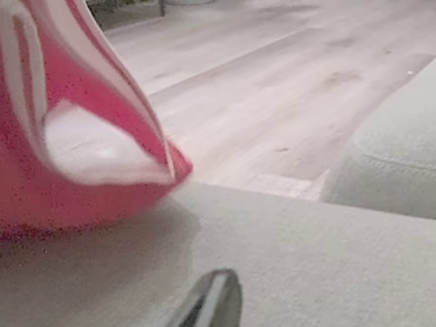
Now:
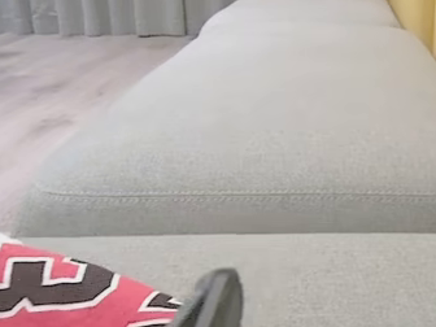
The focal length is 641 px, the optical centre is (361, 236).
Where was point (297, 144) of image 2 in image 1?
out of view
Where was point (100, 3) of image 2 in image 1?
out of view
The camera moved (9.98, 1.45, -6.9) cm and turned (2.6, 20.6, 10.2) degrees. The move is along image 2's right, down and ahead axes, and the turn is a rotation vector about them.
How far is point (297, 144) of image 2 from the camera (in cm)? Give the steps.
Match in image 1: out of view, so can't triangulate
Depth by eye ≈ 71.2 cm
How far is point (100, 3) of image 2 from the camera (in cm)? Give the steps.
Match in image 1: out of view, so can't triangulate
Depth by eye ≈ 363.3 cm
